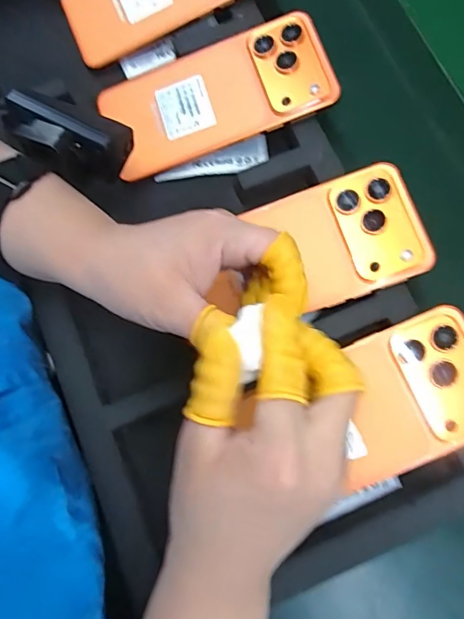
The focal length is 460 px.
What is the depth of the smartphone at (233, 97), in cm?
32.9
